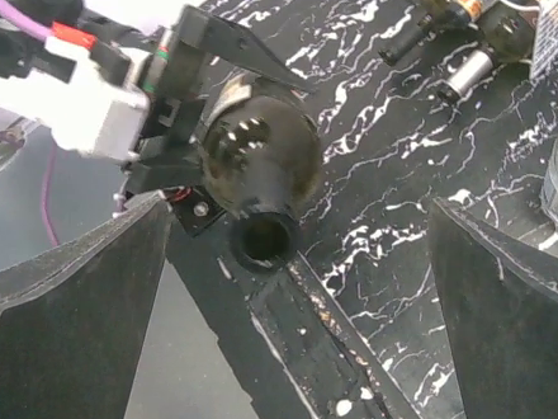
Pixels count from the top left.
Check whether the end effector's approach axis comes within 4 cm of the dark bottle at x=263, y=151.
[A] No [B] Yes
[A] No

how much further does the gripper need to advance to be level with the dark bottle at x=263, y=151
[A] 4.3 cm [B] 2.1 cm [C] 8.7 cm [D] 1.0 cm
[C] 8.7 cm

